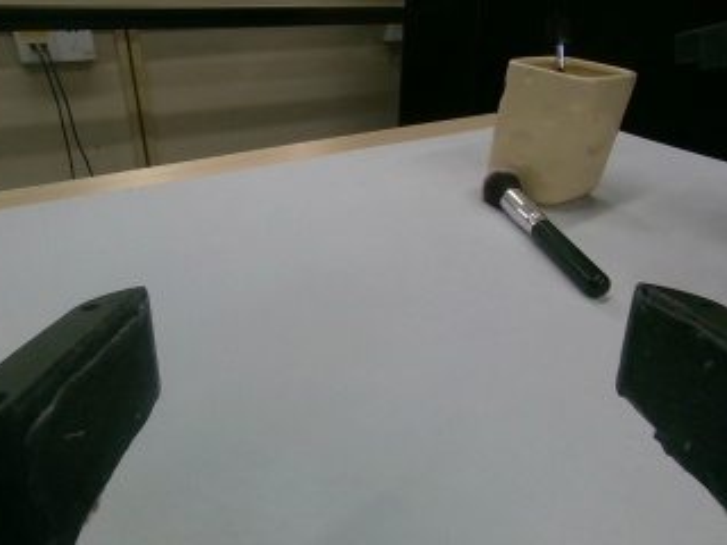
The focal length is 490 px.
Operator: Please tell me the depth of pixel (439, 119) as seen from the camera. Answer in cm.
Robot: Roughly 141.1 centimeters from the viewpoint.
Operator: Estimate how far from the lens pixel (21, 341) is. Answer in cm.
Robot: The camera is 24.9 centimeters from pixel (21, 341).
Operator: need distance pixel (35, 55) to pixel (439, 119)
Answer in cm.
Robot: roughly 105.1 centimeters
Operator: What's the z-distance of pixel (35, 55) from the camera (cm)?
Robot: Pixel (35, 55) sits about 115.6 centimeters away.
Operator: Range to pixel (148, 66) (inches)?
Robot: It's roughly 53.2 inches from the lens.
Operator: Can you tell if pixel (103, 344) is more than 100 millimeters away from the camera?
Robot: no
